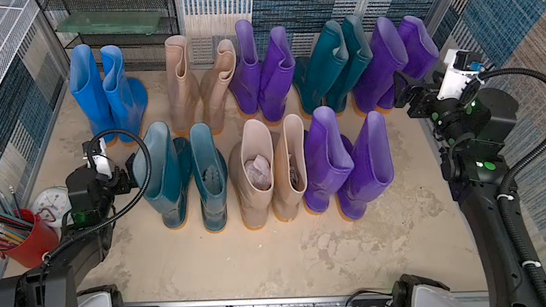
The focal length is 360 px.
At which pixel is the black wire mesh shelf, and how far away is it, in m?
(133, 9), 1.096 m
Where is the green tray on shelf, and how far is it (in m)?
(79, 22), 0.997 m
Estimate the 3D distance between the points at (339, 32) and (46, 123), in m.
0.922
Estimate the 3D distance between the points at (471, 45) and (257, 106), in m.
0.603
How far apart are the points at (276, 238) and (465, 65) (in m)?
0.556
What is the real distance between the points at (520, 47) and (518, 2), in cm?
10.2
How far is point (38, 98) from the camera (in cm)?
109.3
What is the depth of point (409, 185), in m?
0.954
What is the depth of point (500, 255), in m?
0.454
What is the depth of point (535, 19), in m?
0.764
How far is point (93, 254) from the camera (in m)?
0.608
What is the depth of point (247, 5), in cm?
109.5
